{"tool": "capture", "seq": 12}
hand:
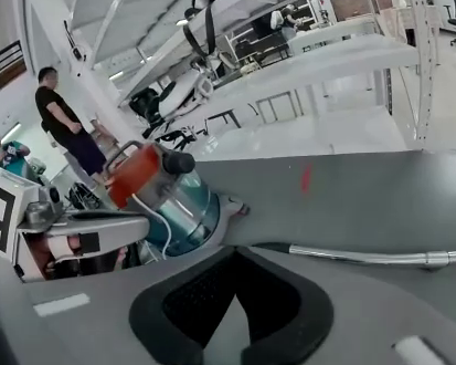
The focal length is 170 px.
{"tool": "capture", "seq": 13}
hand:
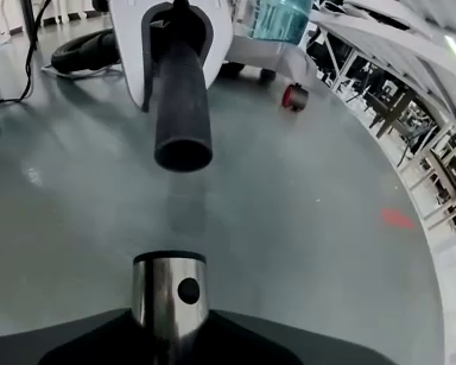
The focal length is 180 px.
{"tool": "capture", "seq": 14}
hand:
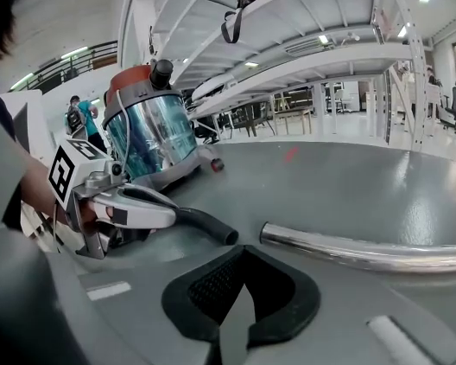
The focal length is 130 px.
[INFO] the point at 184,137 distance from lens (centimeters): 44
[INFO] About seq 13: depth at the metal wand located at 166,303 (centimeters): 7
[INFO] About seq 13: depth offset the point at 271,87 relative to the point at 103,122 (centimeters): 24
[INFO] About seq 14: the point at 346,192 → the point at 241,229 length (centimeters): 23
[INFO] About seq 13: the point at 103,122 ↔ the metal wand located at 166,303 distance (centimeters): 22
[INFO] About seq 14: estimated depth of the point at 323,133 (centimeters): 95
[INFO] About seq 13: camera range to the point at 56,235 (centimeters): 9
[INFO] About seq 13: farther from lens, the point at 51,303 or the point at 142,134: point at 142,134
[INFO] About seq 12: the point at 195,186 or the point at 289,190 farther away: point at 289,190
